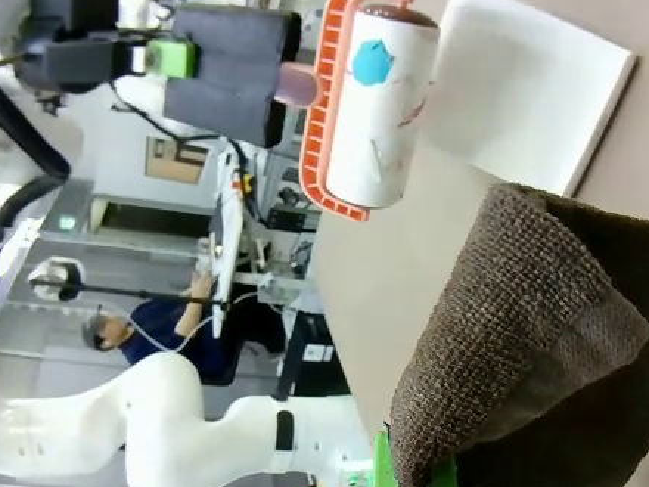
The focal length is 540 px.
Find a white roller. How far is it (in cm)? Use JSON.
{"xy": [391, 52], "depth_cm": 24.5}
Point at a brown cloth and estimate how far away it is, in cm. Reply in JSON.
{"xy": [536, 335], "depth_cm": 11.4}
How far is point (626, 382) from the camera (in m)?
0.159
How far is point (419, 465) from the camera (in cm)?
11.8
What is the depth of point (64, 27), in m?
0.313
